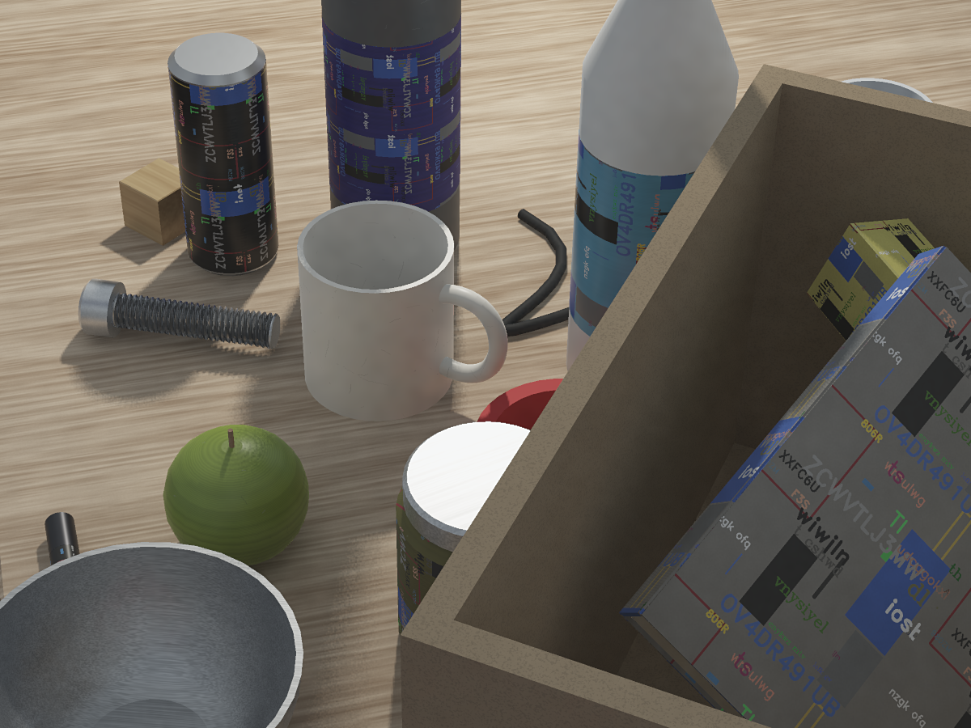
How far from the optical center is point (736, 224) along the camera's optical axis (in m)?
0.838

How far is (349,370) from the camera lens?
980 mm

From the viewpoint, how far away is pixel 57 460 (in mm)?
972

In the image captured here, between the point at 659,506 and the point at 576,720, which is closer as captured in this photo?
the point at 576,720

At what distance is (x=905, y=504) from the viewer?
74.6cm

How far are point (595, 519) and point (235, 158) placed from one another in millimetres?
391

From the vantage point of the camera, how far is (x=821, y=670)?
725mm

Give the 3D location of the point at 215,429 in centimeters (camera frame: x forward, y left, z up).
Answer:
(90.5, 12.9, -3.1)

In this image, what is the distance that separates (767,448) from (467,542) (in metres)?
0.166

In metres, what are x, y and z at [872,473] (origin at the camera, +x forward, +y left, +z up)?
(0.743, -0.152, -0.043)

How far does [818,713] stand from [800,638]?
2.9 centimetres

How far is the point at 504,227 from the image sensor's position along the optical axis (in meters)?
1.135

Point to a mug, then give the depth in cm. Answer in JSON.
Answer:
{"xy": [385, 328], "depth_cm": 96.0}

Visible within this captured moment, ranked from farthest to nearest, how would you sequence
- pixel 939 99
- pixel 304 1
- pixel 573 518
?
pixel 304 1 > pixel 939 99 > pixel 573 518

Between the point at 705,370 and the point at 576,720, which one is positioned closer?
the point at 576,720

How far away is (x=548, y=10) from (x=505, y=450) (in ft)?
1.909

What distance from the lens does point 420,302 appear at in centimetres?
95.8

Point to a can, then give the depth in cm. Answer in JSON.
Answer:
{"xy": [224, 152], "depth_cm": 103.6}

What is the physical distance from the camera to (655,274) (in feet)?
2.416
